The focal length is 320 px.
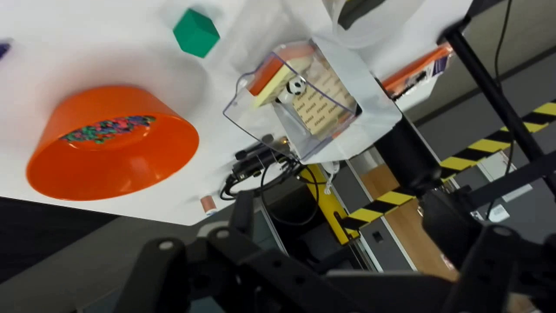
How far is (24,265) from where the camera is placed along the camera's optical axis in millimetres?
2097

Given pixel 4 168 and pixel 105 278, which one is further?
pixel 105 278

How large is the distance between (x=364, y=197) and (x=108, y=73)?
3.989 metres

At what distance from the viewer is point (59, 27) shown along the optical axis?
0.267 meters

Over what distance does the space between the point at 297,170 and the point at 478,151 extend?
0.446m

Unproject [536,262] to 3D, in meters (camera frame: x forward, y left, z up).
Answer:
(0.110, -0.088, -0.036)

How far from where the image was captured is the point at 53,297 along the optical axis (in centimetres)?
281.7

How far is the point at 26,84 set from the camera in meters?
0.298

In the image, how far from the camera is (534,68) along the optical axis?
4.240 meters

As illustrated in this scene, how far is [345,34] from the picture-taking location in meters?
0.335

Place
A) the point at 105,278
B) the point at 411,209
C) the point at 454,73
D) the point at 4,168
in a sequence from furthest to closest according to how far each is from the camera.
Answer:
the point at 411,209 > the point at 454,73 > the point at 105,278 > the point at 4,168

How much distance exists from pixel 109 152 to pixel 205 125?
0.143 m

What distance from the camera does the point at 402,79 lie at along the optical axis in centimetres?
66.4

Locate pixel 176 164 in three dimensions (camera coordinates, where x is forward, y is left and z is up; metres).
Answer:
(0.427, 0.139, -0.008)

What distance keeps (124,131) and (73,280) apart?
2.970 m

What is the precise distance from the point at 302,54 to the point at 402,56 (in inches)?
11.82

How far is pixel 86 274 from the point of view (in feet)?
8.943

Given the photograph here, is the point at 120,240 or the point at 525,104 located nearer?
the point at 120,240

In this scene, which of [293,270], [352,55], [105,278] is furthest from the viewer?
[105,278]

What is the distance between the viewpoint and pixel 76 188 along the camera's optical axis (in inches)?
14.72

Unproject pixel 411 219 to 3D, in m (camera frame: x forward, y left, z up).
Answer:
(3.775, -1.549, -0.727)

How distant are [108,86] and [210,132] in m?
0.199

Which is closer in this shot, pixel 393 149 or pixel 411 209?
pixel 393 149
